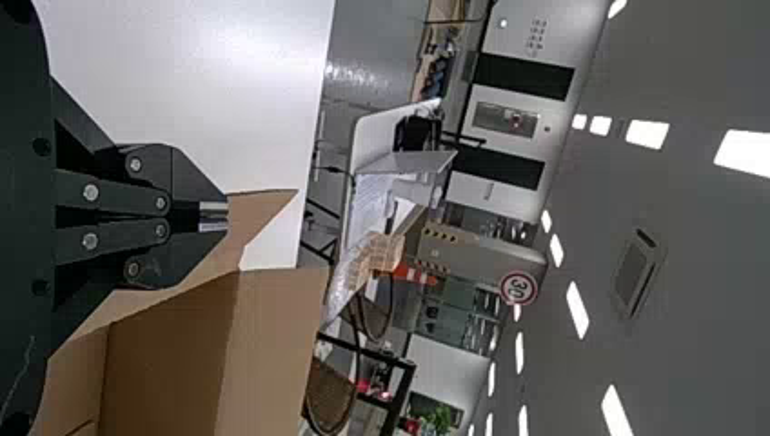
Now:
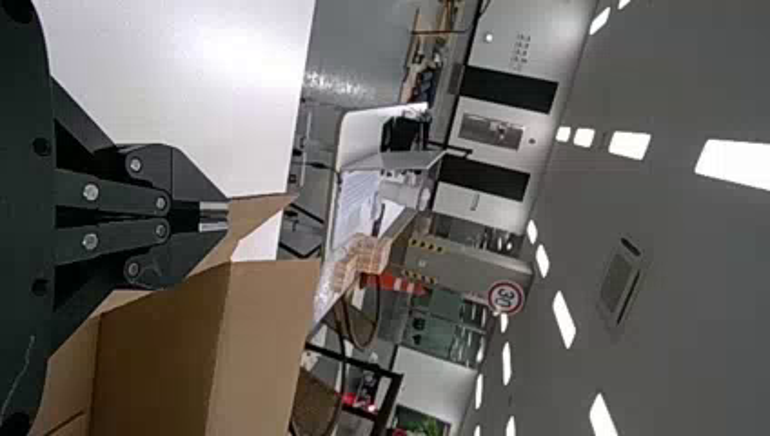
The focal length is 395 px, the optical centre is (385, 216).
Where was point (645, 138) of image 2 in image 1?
[663, 128]
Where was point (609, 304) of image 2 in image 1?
[623, 296]
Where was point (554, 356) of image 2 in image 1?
[567, 347]
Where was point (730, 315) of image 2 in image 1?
[747, 309]
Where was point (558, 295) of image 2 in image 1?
[572, 285]
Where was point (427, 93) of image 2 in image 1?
[440, 83]
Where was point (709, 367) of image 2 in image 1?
[723, 361]
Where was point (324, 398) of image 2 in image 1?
[338, 388]
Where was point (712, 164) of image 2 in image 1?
[733, 155]
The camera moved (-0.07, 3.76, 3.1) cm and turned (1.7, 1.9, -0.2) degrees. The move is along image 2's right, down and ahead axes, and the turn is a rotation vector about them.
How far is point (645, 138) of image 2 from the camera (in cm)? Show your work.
Same point in image 1: (663, 128)
Lens distortion: small
Corrected for the turn = (663, 128) rotated by (-1.7, -1.9, 0.2) degrees = (643, 143)
Shift in y = 143 - 138 = 5 px, too small to triangulate
Depth by eye ≈ 428.2 cm
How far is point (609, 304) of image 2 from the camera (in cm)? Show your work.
Same point in image 1: (623, 296)
Lens distortion: small
Corrected for the turn = (623, 296) rotated by (-1.7, -1.9, 0.2) degrees = (607, 307)
Shift in y = 307 - 304 = 3 px, too small to triangulate
Depth by eye ≈ 400.1 cm
